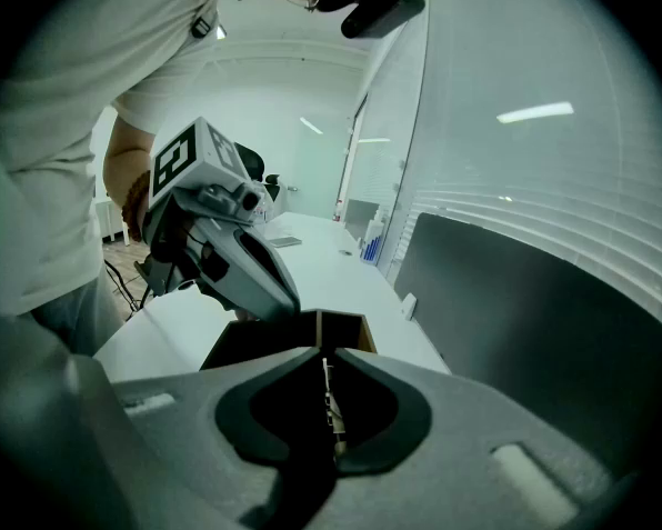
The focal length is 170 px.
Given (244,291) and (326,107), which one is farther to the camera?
(326,107)

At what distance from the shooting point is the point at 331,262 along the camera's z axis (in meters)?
0.692

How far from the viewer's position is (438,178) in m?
0.371

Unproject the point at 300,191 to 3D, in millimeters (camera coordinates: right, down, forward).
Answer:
(-379, -914, 1940)

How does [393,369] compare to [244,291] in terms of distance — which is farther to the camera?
[244,291]

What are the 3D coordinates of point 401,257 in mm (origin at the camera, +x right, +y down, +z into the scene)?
(242, -26, 544)

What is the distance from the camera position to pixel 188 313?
0.934ft

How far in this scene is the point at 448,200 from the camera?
0.339 m

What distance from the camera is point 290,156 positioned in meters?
1.799

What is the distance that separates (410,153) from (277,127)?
6.595ft

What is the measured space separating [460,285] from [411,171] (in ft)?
1.407

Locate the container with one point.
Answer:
(359, 331)

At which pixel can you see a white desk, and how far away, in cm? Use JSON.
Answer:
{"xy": [311, 246], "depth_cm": 81.6}

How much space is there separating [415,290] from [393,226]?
29.6 cm

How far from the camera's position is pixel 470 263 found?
0.860 feet

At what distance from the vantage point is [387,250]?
658 mm

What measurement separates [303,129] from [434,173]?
2037 mm

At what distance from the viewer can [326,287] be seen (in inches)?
20.38
